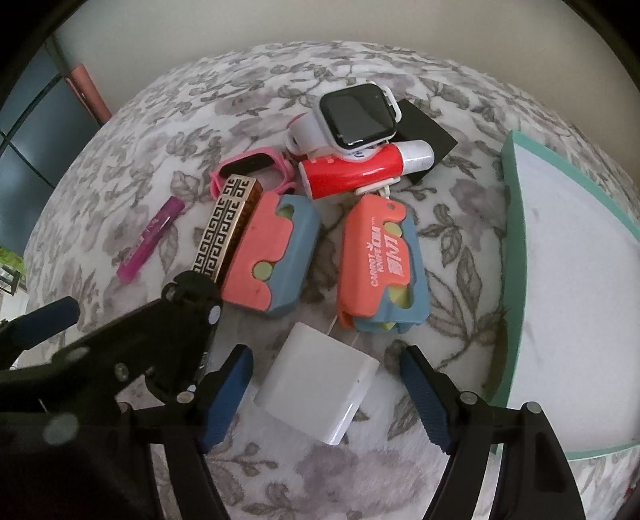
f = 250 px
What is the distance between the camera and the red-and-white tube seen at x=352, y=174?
11.0 centimeters
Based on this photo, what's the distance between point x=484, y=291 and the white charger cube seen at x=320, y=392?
10.8 centimeters
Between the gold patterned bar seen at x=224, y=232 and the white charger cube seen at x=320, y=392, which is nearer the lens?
The white charger cube
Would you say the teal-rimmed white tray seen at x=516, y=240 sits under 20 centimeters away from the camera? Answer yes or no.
Yes
